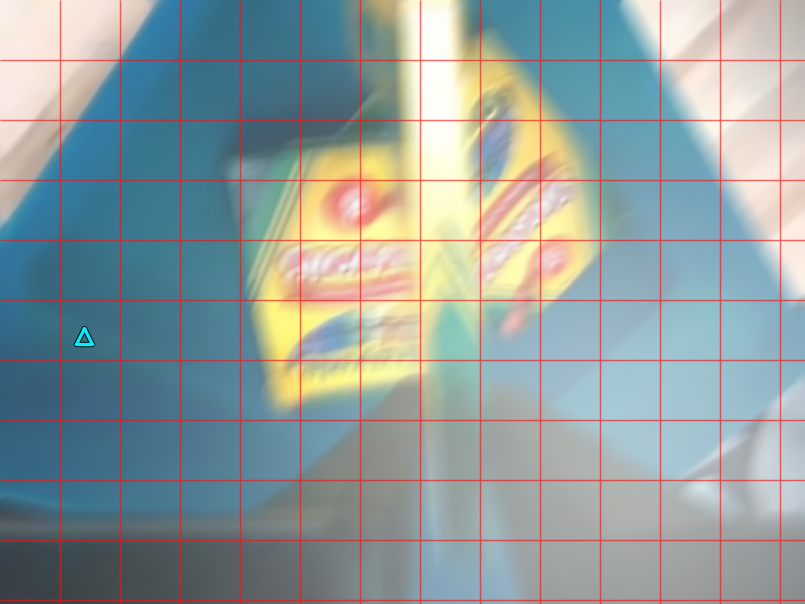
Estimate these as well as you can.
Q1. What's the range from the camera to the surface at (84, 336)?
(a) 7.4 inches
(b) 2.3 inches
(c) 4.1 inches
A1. a

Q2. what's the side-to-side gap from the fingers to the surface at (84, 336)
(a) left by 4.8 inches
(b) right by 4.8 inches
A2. a

